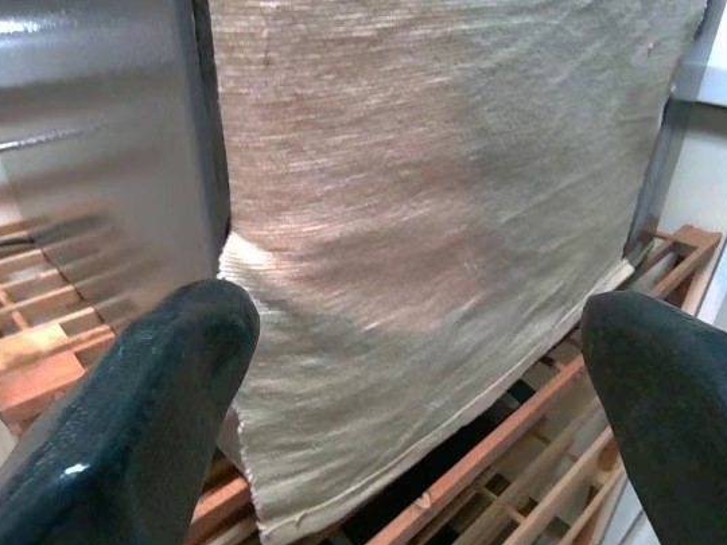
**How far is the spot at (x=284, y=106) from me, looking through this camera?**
around 16.0cm

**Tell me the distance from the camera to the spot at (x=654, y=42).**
around 30.0cm

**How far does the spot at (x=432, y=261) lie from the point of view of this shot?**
around 22.8cm

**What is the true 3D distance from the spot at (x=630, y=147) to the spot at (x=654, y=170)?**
around 9.0cm

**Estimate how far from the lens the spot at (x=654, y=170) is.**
around 40.7cm

